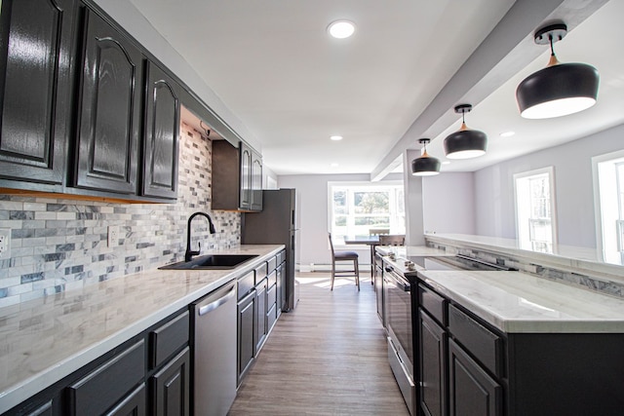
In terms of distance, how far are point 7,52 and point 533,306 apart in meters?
1.88

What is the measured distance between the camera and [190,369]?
135 centimetres

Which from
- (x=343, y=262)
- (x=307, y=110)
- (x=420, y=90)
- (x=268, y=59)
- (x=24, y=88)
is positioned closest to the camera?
(x=24, y=88)

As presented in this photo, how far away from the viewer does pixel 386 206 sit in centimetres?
708

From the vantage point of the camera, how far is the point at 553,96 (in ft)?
3.95

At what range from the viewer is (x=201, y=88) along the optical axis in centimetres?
235

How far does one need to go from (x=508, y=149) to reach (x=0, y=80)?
5.90 meters

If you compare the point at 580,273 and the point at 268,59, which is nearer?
the point at 580,273

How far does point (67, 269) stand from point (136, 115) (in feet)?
2.63

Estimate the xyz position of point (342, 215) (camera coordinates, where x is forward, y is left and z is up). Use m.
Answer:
(7.16, -0.77, -0.20)

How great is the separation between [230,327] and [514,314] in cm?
154

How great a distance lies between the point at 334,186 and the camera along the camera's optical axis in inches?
282

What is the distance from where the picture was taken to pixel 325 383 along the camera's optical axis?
2207 mm

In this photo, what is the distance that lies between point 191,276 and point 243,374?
0.95 m

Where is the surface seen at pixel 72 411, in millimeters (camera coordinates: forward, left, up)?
(713, 597, -508)

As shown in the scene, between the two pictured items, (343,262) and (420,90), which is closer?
(420,90)

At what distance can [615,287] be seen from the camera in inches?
44.8

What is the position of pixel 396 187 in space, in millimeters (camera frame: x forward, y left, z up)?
(7082, -2089, 507)

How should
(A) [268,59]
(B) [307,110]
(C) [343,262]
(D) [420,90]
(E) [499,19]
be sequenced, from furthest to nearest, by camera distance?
(C) [343,262], (B) [307,110], (D) [420,90], (A) [268,59], (E) [499,19]

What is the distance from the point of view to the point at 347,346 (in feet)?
9.32

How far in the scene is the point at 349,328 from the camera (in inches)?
129

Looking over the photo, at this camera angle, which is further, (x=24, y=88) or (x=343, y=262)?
(x=343, y=262)

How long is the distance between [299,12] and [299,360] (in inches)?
104
